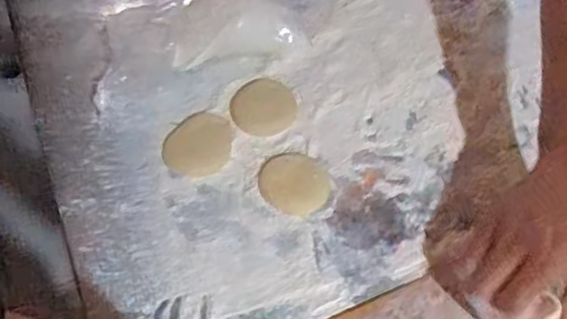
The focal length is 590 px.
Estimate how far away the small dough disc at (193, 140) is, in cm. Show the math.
Edges: (162, 145), (231, 145)
True size ≈ 6.7 cm
Size in the image = 231 - 162 = 69 px
Distance from the camera = focal length × true size / size in the image = 590 × 6.7 / 69 = 57.3 cm
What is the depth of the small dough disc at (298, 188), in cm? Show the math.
Edges: (257, 183), (331, 183)
True size ≈ 6.8 cm
Size in the image = 331 - 257 = 74 px
Distance from the camera = focal length × true size / size in the image = 590 × 6.8 / 74 = 54.2 cm
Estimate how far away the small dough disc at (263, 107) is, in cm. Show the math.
Edges: (229, 107), (297, 107)
True size ≈ 6.9 cm
Size in the image = 297 - 229 = 68 px
Distance from the camera = focal length × true size / size in the image = 590 × 6.9 / 68 = 59.9 cm
